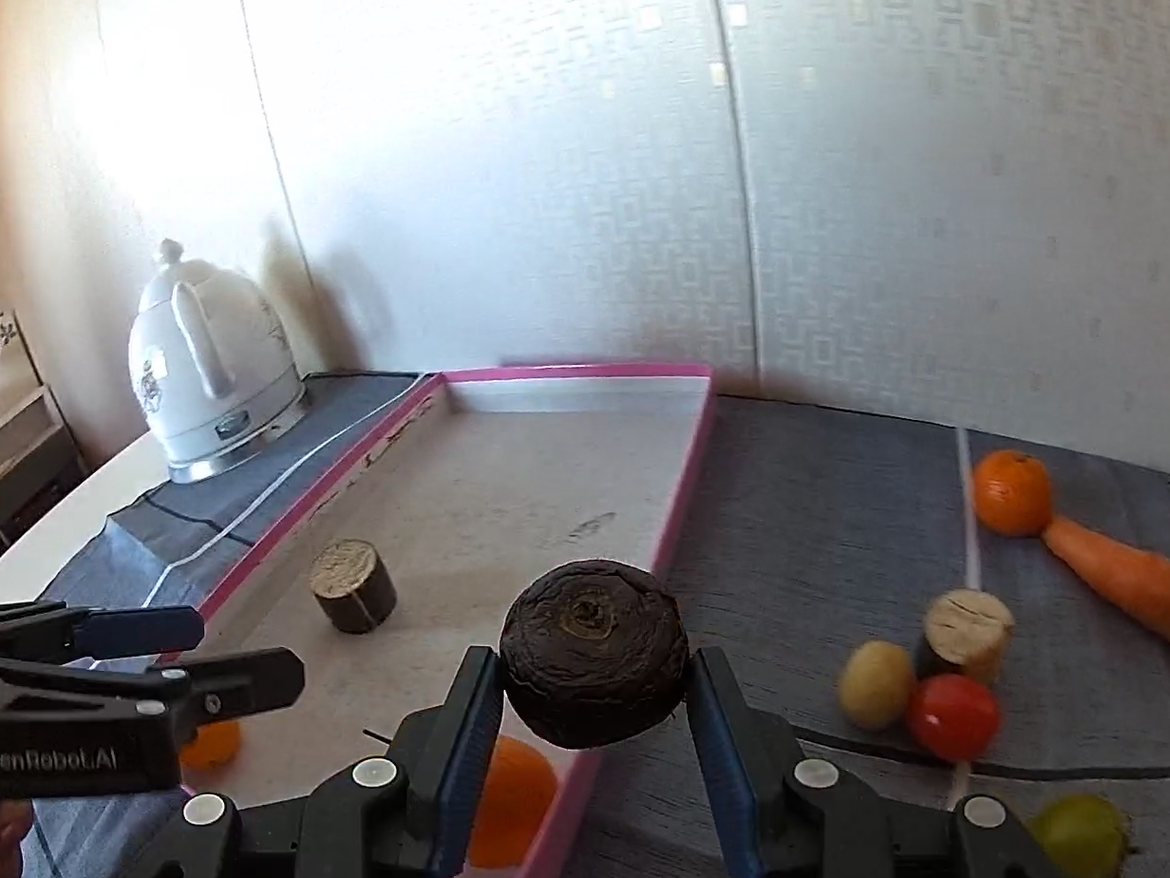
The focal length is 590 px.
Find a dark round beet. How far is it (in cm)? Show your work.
Location: (595, 651)
Opposite edges: (504, 684), (682, 621)
Size in the image = sqrt((682 - 504)^2 + (684 - 621)^2) = 189 px
Physical size: about 3.8 cm
Distance = focal length * physical size / size in the image = 590 * 3.8 / 189 = 11.9 cm
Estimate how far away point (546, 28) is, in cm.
24.7
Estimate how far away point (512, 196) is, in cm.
32.9
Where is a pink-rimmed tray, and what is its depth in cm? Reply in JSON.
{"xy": [683, 489], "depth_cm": 24.3}
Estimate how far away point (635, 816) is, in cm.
15.4
